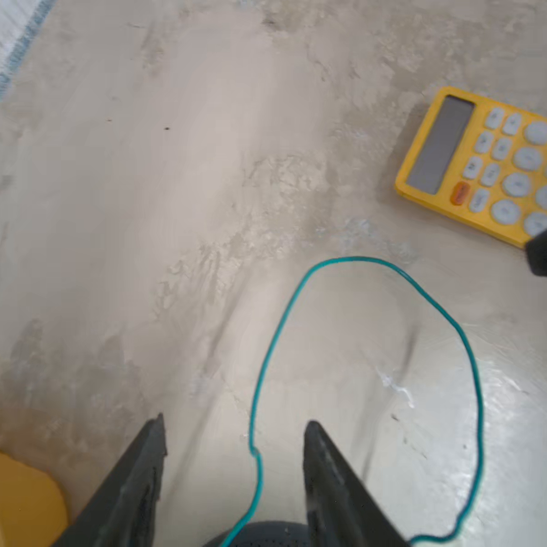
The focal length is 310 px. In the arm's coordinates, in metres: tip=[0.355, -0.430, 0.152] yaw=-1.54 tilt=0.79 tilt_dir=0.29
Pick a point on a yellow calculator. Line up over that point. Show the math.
Yellow calculator: pixel (513, 165)
Where the gripper would land: (278, 396)
Error right in the image ≈ 0.166 m
Error up in the image ≈ 0.140 m
Image right, in the arm's axes = (cos(yaw), sin(yaw)) = (cos(-1.54), sin(-1.54)) = (0.031, -1.000)
Image up, in the arm's axes = (-sin(yaw), cos(yaw)) = (1.000, 0.031)
Move = error right × image right + error up × image up = 0.166 × (0.031, -1.000) + 0.140 × (1.000, 0.031) = (0.145, -0.162) m
Goal = tip + move = (0.355, -0.430) + (0.145, -0.162) = (0.500, -0.592) m
Distance to move = √(0.145² + (-0.162)²) = 0.217 m
Already lined up (within 0.02 m)? 0.217 ≥ 0.02, so no
